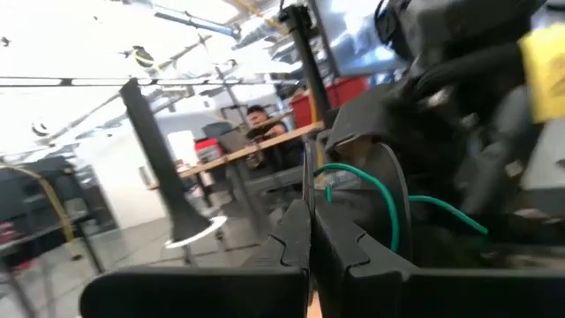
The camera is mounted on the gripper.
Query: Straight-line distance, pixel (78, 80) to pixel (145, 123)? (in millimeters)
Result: 2111 millimeters
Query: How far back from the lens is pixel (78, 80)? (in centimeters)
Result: 304.3 centimeters
